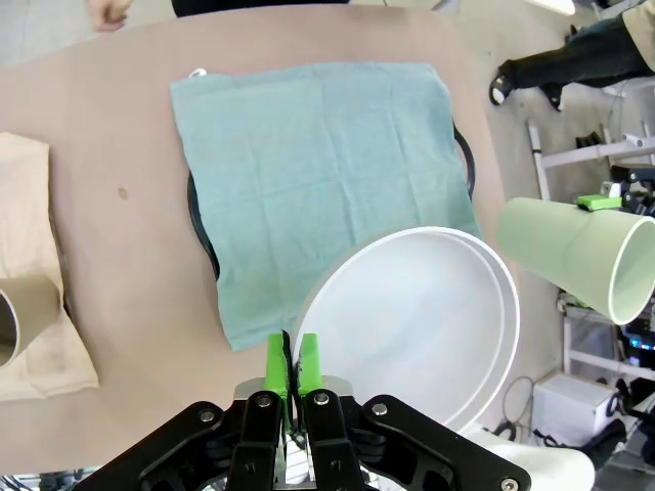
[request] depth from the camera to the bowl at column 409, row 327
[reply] About 0.190 m.
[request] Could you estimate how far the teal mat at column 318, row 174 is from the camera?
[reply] About 0.491 m.
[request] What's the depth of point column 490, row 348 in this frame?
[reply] About 0.187 m.
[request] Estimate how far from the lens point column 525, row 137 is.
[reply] About 1.792 m.
